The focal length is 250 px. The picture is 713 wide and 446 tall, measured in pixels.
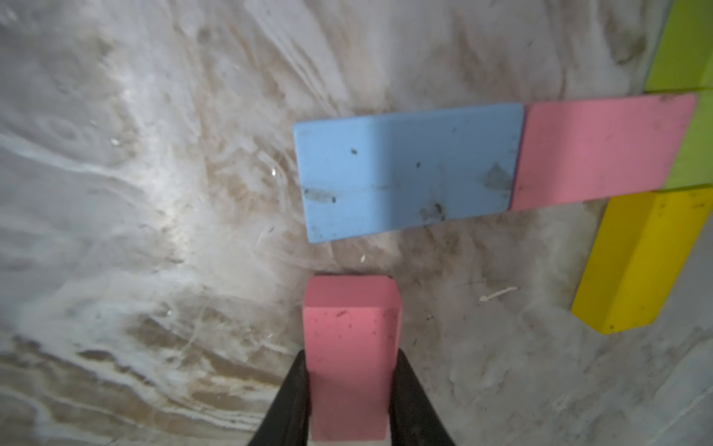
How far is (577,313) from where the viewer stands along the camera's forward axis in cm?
11.9

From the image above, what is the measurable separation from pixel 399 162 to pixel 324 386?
0.07 m

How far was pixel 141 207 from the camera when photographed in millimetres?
69

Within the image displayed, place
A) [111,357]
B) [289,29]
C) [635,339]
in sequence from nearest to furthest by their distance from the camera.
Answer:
[289,29]
[111,357]
[635,339]

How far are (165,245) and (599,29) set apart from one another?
0.15 m

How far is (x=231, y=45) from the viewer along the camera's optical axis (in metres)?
0.06

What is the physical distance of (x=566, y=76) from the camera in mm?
80

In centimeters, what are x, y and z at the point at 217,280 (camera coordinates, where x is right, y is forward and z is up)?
(-4.3, 8.1, -1.8)

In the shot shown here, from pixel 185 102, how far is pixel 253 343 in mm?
76

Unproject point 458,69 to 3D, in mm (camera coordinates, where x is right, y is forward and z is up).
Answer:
(32, 73, 41)

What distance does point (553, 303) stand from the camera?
4.63 inches

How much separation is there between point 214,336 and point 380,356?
0.06 meters

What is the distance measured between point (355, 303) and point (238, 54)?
69 mm

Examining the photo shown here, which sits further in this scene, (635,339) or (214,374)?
(635,339)

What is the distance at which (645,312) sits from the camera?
0.11 m

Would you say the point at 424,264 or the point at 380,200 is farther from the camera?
the point at 424,264

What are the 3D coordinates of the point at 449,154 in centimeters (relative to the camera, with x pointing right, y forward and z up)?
(2.6, 6.7, 1.6)

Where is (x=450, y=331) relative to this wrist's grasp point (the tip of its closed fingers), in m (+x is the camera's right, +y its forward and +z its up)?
(0.043, 0.015, 0.005)

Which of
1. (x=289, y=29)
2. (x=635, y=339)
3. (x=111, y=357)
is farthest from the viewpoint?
(x=635, y=339)

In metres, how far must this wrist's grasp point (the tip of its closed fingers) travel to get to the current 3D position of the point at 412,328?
0.03

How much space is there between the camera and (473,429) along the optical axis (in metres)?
0.14

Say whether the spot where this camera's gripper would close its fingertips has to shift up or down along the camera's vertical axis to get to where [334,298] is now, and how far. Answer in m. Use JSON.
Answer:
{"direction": "up", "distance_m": 0.029}

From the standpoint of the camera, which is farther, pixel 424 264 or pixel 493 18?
pixel 424 264

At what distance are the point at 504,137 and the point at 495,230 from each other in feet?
0.13

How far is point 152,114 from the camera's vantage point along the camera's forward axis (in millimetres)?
62

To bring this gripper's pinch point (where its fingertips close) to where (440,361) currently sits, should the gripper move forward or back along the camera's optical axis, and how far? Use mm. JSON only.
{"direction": "forward", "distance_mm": 20}

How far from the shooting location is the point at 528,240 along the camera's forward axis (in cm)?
10.1
